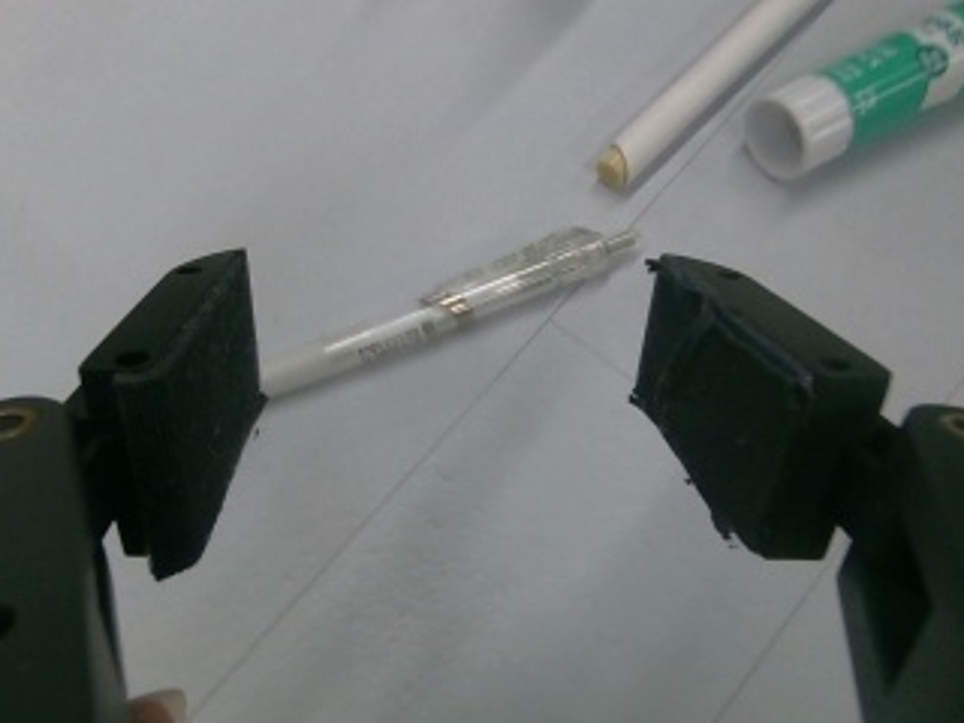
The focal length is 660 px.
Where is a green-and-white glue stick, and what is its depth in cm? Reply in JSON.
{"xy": [848, 103], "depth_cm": 17.3}
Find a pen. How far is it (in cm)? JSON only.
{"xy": [573, 254], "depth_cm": 18.6}
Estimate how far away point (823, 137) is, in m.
0.174
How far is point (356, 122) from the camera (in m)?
0.223
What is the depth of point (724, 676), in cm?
15.2
